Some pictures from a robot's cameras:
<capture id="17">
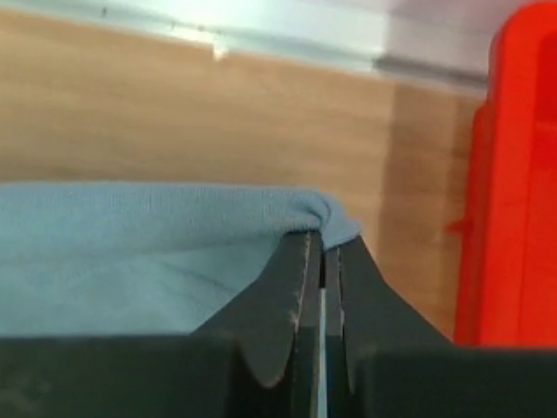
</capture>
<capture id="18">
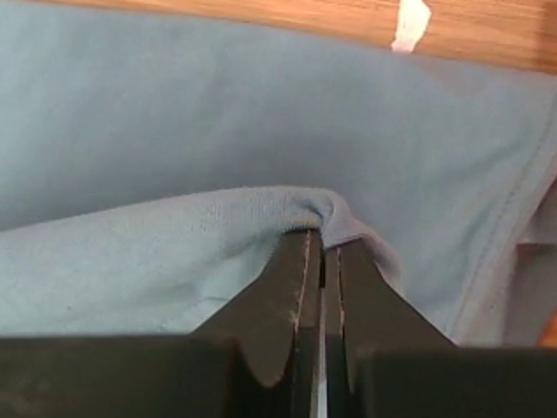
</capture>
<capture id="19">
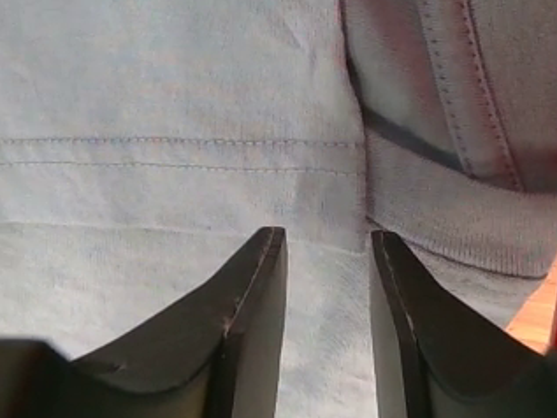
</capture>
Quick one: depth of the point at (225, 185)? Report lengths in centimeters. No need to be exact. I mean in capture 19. 18
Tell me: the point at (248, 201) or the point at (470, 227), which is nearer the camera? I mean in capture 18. point at (248, 201)
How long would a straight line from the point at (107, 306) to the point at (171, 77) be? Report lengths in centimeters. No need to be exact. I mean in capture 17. 10
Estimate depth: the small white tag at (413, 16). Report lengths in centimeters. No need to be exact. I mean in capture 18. 22
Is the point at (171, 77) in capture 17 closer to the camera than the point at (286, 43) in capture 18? no
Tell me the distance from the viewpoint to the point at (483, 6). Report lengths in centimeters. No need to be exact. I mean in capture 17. 28
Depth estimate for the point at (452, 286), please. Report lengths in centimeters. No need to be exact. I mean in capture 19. 16
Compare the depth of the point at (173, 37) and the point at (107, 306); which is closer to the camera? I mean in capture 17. point at (107, 306)
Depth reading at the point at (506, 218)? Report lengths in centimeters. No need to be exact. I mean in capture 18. 21
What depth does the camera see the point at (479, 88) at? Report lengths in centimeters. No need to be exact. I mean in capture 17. 30
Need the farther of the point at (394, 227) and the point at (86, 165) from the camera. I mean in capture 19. point at (86, 165)
